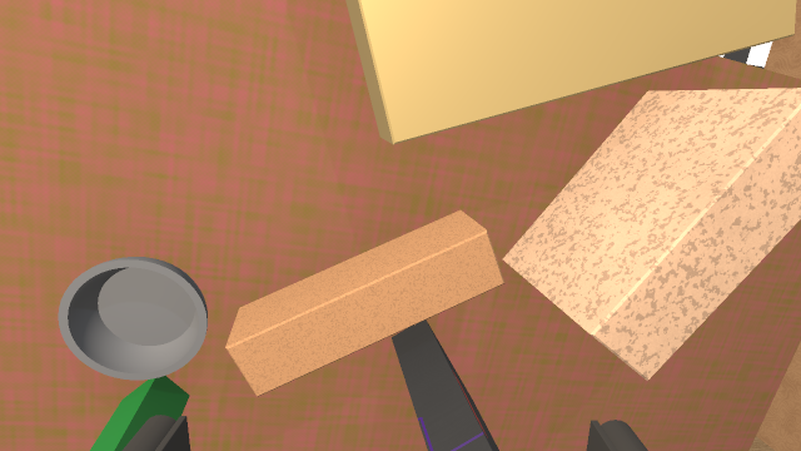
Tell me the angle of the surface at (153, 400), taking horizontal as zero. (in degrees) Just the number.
90
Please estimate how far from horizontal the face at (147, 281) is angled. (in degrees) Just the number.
0
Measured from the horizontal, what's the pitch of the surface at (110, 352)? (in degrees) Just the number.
70
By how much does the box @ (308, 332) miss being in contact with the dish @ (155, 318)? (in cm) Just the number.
1
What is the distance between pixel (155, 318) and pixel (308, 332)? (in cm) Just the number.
8
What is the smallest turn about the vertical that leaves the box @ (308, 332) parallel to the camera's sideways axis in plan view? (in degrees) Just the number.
22
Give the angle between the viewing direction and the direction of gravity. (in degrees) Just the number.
20
